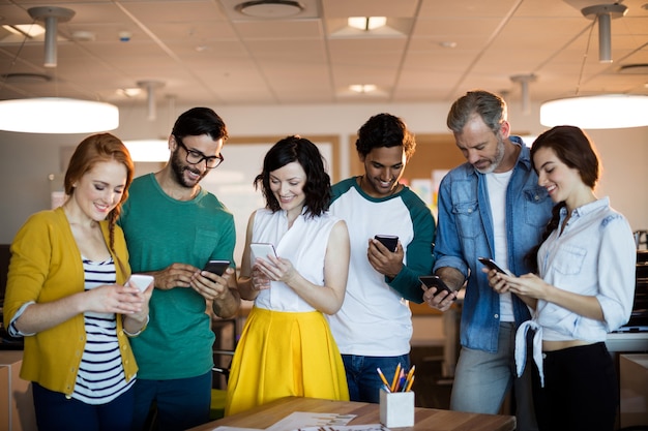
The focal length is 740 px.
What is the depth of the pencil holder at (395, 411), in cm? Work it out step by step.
Edge pixels: (396, 392), (396, 428)
Physical size ~ 10.3 cm
Size in pixels = 428 - 392 = 36 px
Depth = focal length * physical size / size in pixels = 740 * 10.3 / 36 = 211.7 cm
